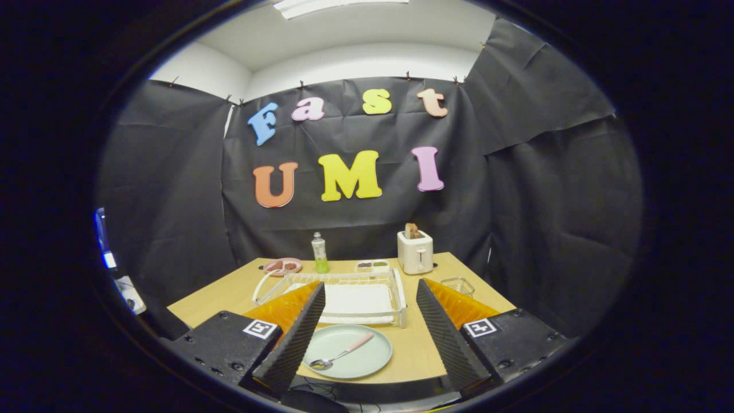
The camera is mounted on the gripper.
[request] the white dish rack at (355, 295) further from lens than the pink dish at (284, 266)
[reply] no
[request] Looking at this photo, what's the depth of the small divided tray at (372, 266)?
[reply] about 80.6 centimeters
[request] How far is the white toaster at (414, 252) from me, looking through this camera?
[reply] about 69.1 centimeters
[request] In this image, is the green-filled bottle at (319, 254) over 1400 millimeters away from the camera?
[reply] no
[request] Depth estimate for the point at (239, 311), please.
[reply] about 37.5 centimeters
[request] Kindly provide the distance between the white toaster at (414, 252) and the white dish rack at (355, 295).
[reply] about 29.5 centimeters
